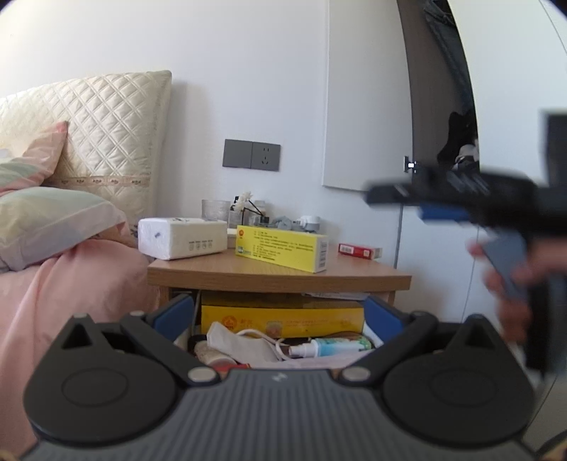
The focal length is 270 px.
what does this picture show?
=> it's a bedroom corner with a cluttered wooden nightstand between a bed and a white wardrobe, seen past a black gripper.
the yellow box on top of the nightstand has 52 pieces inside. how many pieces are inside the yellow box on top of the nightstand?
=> there are 52 pieces inside it.
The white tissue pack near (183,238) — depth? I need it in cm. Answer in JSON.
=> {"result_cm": 37.0}
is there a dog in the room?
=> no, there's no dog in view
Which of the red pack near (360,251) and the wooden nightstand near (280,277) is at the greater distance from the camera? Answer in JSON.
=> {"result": "red pack"}
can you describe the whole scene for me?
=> a wooden nightstand sits beside a bed with pink bedding and a quilted cream headboard, with boxes and small items on top and more clutter in its open space below. a tall white wardrobe stands partly open on the right, with dark things hanging inside. black gripper fingers are in the foreground, and a blurry hand and dark object show at the right edge.
